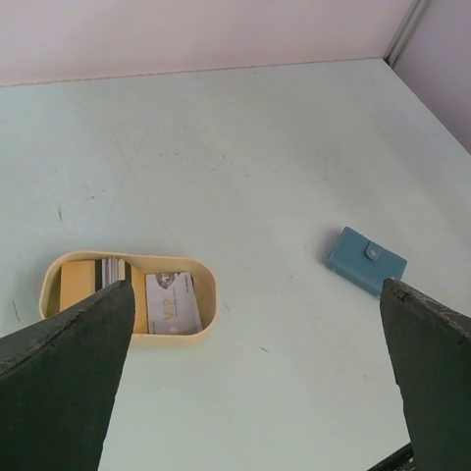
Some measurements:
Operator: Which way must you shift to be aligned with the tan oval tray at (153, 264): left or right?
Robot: left
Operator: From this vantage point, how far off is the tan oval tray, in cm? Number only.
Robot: 51.0
